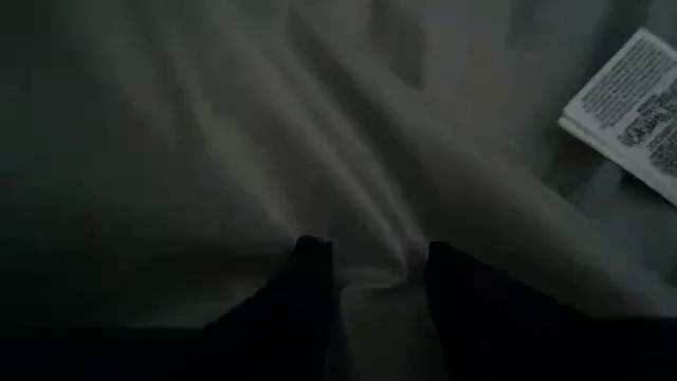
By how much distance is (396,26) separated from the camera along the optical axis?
0.426 feet

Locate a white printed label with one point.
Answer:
(633, 106)

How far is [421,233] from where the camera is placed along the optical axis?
0.121m

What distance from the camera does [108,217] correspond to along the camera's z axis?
110mm

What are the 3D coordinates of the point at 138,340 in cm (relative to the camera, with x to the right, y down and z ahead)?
(-2.0, 1.5, 3.4)

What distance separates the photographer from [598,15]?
0.143 metres

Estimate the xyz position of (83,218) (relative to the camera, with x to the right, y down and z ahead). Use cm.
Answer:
(-8.3, 0.8, 10.9)

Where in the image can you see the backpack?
(234, 138)

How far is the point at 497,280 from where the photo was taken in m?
0.072

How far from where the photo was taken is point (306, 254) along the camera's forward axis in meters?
0.089

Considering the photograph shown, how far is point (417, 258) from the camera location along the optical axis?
116 millimetres

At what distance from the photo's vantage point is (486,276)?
7.4cm
